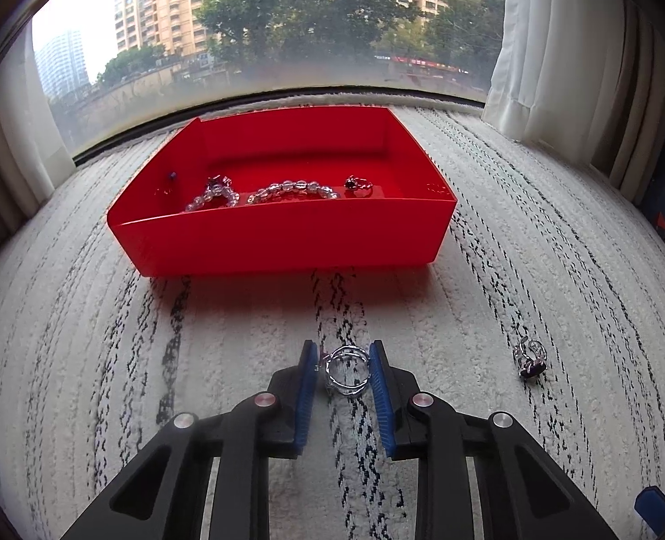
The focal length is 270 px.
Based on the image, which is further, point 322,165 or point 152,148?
point 152,148

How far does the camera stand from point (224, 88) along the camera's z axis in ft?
1.308

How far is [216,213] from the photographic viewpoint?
4.81 inches

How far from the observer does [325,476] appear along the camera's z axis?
91 millimetres

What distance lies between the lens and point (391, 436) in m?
0.067

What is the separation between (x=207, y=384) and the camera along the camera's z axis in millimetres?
118

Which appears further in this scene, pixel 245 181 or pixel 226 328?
pixel 245 181

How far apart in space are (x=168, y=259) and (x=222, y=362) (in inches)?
2.86

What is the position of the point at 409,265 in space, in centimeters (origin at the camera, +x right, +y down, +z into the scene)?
(4.9, -0.3, 16.8)

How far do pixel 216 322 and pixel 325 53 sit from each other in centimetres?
49.3

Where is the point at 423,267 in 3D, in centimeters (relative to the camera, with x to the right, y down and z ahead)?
(5.8, -0.2, 16.7)

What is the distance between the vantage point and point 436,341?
0.133m

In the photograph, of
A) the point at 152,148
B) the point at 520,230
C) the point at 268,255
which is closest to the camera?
the point at 268,255

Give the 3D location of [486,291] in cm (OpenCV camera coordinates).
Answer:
(9.9, 1.3, 15.5)

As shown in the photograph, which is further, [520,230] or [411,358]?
[520,230]

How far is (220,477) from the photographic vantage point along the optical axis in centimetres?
4.4

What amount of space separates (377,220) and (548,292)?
0.143 metres

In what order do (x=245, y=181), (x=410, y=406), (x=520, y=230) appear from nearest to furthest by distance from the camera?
(x=410, y=406), (x=520, y=230), (x=245, y=181)

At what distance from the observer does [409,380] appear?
8.9 centimetres

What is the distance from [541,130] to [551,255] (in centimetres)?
38.4

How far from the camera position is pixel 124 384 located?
0.112 metres

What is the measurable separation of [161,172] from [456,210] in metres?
0.247

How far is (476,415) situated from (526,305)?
0.086 m
